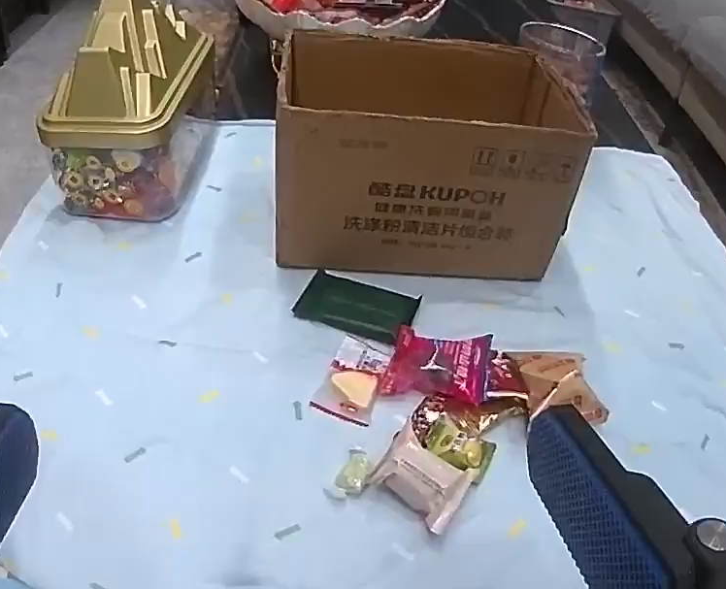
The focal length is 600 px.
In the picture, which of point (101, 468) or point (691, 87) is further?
point (691, 87)

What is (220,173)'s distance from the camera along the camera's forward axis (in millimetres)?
574

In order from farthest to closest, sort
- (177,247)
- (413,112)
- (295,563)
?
(413,112) > (177,247) > (295,563)

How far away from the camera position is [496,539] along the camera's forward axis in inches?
13.74

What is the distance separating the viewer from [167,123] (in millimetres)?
459

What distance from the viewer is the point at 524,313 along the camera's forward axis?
48.4 centimetres

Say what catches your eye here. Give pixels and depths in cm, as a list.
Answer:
- light blue cloth (193, 454): 36.8 cm
- dark green packet (355, 306): 46.2 cm
- open cardboard box (431, 153): 40.9 cm
- gold lid (125, 124): 44.5 cm

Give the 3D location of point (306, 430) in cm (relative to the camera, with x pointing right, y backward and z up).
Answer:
(-3.7, -39.3, -9.1)

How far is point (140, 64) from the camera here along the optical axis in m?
0.461

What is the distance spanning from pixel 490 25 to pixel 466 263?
2.111 ft

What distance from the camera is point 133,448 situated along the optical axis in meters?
0.365

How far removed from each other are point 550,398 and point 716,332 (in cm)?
22.9

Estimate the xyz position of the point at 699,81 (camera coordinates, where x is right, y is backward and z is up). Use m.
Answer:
(0.880, -1.286, 0.510)

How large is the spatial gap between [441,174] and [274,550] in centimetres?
27.7

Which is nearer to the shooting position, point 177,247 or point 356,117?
point 356,117

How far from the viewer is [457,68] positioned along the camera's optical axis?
510 millimetres

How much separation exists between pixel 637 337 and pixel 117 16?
0.526 m

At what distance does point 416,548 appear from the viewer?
0.342m
